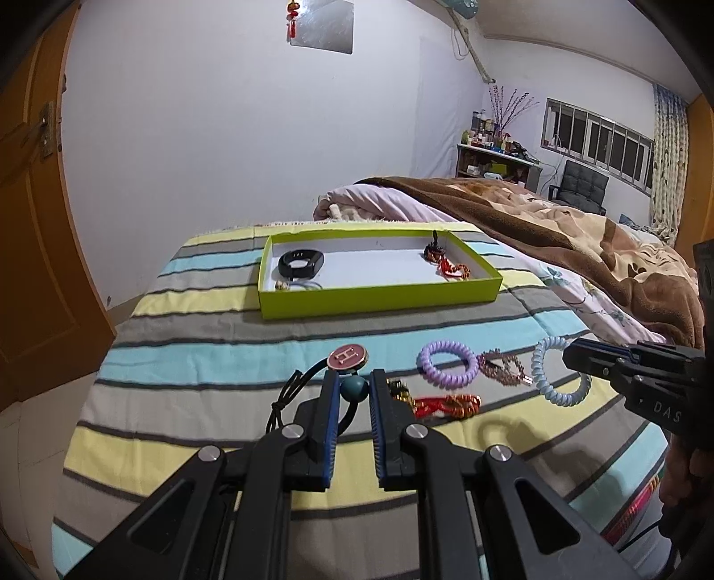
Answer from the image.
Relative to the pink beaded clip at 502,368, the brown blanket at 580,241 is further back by 43.1 centimeters.
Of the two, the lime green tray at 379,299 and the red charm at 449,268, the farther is the red charm.
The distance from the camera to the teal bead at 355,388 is 11.3 centimeters.
